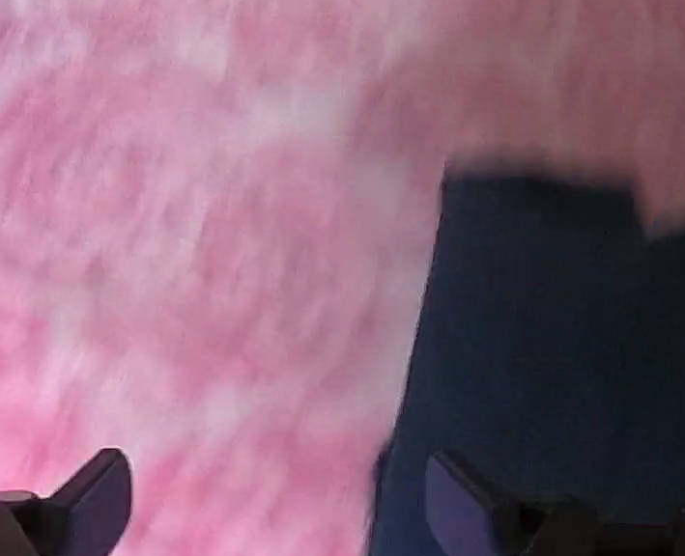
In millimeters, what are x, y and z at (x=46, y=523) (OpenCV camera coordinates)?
(-43, 36, 95)

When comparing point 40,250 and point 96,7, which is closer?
point 40,250

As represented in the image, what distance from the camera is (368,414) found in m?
0.28

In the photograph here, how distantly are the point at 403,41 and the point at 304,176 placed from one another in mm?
100

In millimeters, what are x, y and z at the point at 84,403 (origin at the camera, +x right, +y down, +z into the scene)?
(-100, 49, 267)

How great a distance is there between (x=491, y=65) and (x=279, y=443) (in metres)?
0.23

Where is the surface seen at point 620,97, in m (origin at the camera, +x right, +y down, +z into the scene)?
(0.154, -0.099, 0.371)

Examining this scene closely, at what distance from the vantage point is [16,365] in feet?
0.88

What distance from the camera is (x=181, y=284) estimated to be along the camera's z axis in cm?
29.6

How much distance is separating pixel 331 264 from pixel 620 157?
0.17 metres

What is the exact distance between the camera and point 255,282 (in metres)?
0.30

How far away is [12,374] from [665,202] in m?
0.32

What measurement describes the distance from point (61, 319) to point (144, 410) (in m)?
0.05

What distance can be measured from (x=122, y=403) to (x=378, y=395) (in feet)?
0.33

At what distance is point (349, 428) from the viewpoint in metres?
0.28

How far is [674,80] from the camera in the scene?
38.3 cm

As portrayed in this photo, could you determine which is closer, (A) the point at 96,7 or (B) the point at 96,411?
(B) the point at 96,411

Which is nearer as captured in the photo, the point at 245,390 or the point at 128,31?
the point at 245,390

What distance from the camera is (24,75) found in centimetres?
33.2

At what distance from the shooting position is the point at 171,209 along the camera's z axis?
1.021ft

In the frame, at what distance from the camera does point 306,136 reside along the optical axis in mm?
336
